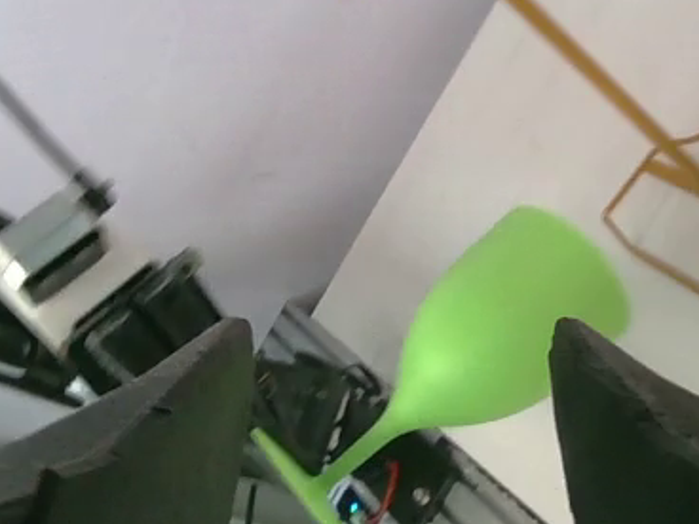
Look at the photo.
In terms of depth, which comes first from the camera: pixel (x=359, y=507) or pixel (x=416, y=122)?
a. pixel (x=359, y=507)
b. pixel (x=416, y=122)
a
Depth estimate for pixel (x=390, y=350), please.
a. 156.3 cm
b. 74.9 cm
b
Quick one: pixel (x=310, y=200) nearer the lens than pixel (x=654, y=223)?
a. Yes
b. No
b
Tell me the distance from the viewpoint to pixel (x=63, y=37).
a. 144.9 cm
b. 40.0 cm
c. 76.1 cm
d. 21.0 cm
c
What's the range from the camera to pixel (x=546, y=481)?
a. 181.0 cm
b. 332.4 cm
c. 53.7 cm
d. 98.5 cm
c
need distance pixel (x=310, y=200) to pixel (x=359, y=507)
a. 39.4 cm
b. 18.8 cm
a
